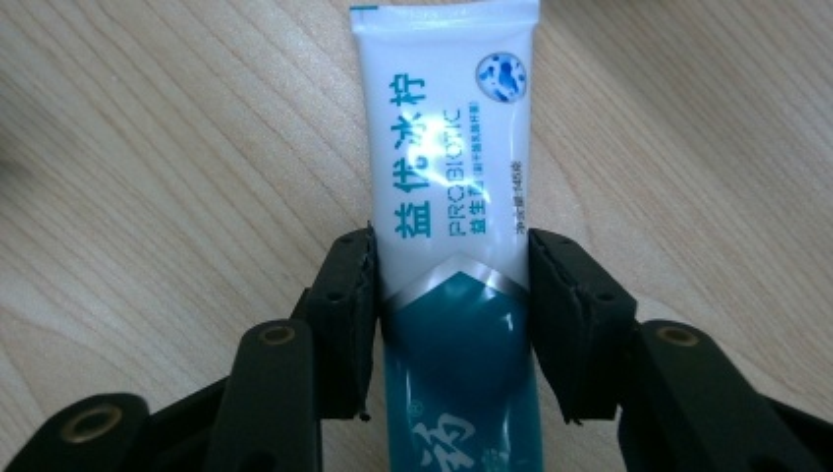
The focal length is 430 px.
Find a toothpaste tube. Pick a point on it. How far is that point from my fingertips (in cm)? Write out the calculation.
Where the fingertips would meet: pixel (449, 268), depth ≈ 11.2 cm
Toothpaste tube: pixel (446, 54), depth ≈ 8.5 cm
Ahead = object depth - fingertip depth = 8.5 - 11.2 = -2.7 cm
Right of the fingertips ≈ -0.3 cm
Down from the fingertips ≈ -4.5 cm
Straight-line distance = √(ahead² + right² + down²) = √((-2.7)² + (-0.3)² + (-4.5)²) = 5.3 cm
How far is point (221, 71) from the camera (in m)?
0.112
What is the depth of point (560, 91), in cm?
11.1
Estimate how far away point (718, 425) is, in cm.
5.0
